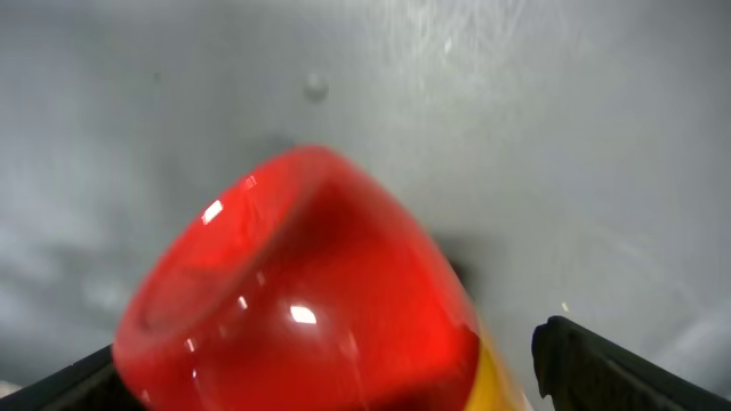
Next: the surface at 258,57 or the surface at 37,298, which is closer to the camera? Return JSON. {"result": "surface at 258,57"}
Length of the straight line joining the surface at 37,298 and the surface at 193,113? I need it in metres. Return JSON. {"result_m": 0.10}
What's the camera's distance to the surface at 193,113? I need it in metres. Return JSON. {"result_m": 0.12}
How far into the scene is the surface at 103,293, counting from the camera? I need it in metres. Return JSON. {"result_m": 0.14}
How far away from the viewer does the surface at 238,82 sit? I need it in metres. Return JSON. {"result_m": 0.11}
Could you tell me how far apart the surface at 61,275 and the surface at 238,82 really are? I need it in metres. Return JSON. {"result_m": 0.10}
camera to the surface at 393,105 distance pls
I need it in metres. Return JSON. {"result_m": 0.12}
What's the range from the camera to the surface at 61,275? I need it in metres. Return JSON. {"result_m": 0.13}
